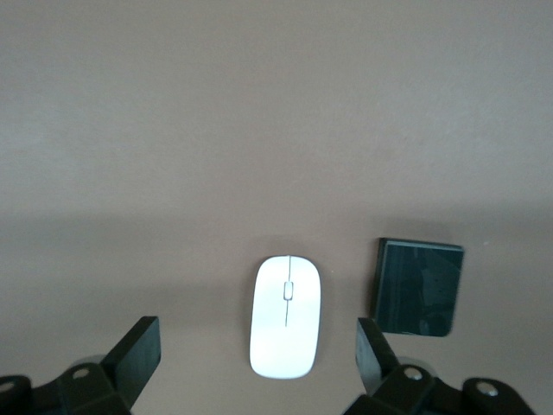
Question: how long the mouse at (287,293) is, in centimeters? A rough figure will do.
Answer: 11 cm

